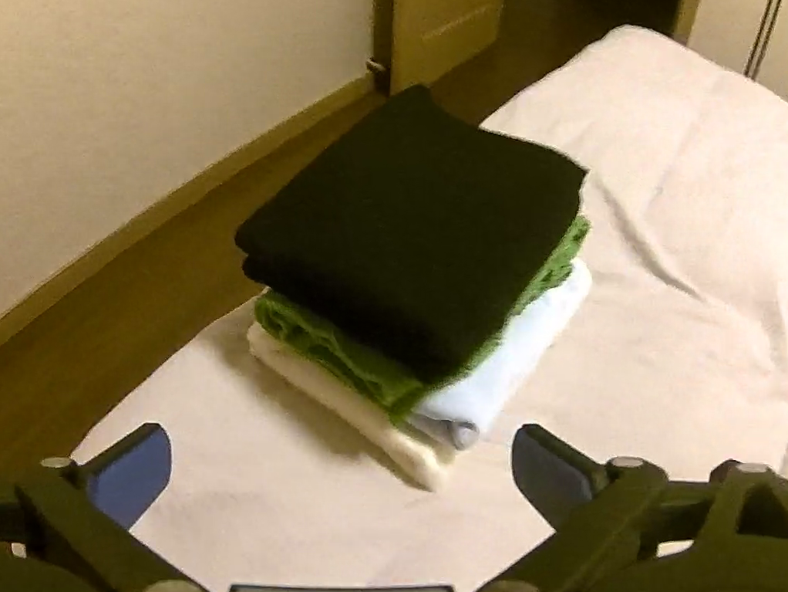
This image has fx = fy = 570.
Tell me the width of the black garment seen at x=415, y=232 in the real world. 0.210 meters
Depth reading at the black garment seen at x=415, y=232? 0.452 meters
Tell me the distance between the black garment seen at x=415, y=232 and the white bed sheet seen at x=770, y=282. 0.535 meters
